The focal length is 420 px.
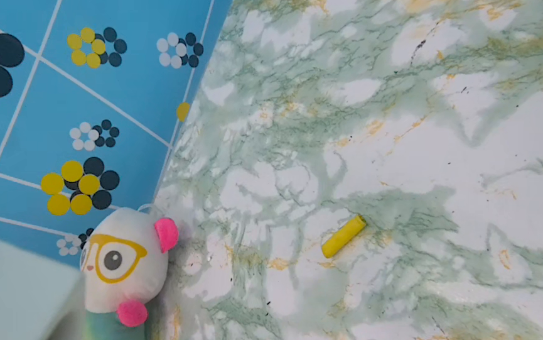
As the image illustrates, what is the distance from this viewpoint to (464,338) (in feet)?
0.83

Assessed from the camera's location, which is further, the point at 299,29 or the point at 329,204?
the point at 299,29

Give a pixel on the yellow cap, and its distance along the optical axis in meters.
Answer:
(343,234), 0.332 meters

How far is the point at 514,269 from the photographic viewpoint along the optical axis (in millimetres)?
250

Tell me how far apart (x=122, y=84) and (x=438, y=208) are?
449 millimetres

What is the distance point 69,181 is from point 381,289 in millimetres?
443

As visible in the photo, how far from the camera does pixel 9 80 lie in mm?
502

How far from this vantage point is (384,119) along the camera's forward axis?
13.89 inches

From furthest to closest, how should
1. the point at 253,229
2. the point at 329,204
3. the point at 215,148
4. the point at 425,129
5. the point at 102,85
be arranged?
the point at 102,85
the point at 215,148
the point at 253,229
the point at 329,204
the point at 425,129

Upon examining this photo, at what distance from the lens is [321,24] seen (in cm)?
44.6

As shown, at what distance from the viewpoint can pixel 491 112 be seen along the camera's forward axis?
294mm

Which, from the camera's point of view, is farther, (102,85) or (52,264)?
(102,85)

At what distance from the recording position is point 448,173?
0.30 metres

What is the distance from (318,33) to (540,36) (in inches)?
8.21

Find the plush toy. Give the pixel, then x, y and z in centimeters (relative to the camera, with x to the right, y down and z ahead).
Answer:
[123, 274], at (-15.9, 10.6, 44.4)

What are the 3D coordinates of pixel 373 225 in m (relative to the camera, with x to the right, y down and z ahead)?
(0.080, 0.041, 0.325)

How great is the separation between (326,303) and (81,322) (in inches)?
10.39

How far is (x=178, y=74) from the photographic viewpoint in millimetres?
630

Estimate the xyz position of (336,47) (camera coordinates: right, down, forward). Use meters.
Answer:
(0.064, -0.108, 0.421)
